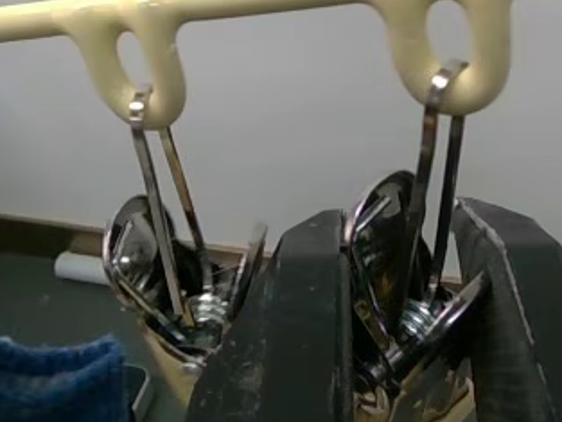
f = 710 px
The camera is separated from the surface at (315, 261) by 8 cm.
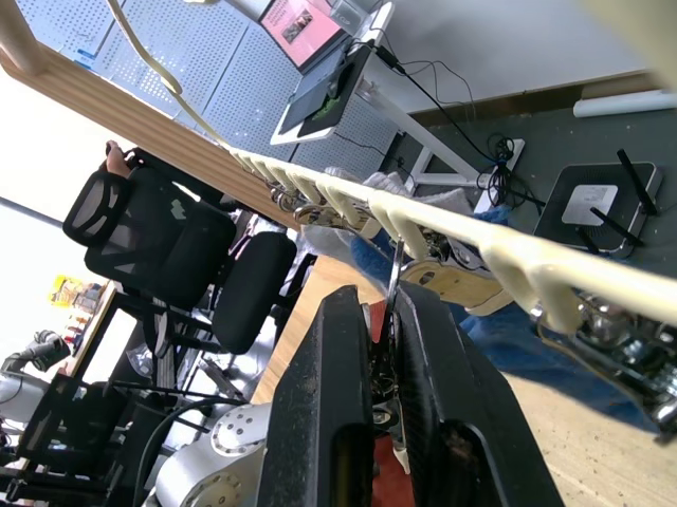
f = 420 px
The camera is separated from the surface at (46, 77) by 34 cm.
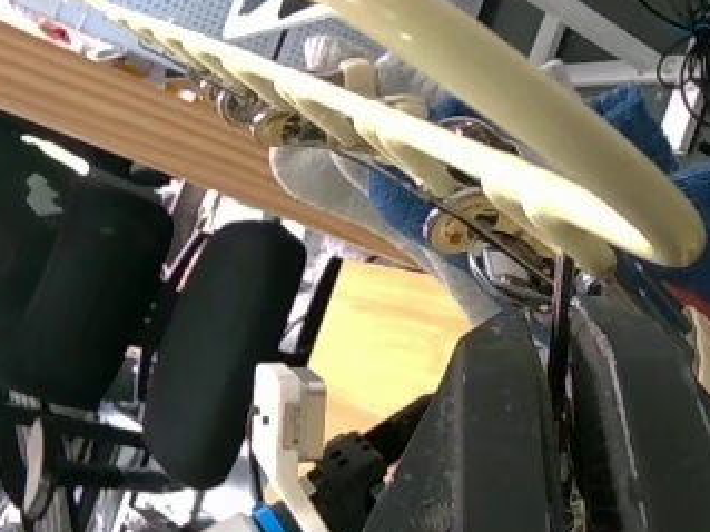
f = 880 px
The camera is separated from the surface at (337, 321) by 77 cm.
